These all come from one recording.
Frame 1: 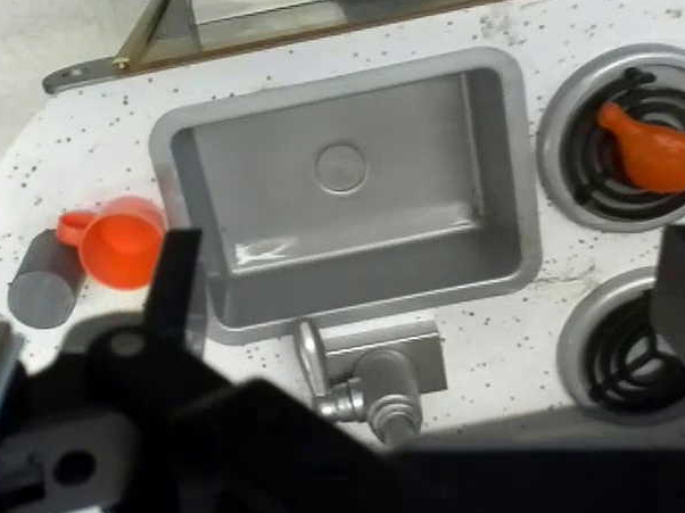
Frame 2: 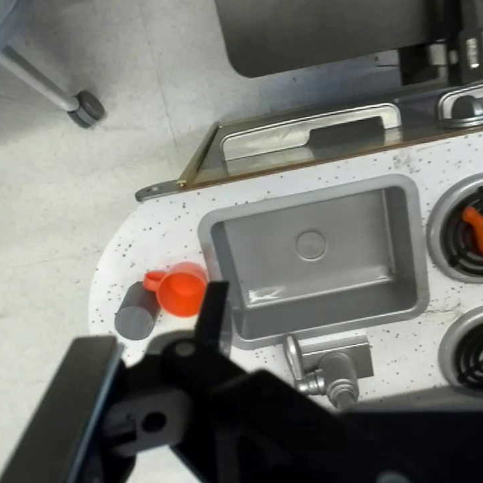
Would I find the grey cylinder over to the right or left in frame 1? Left.
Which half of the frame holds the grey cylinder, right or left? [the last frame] Left.
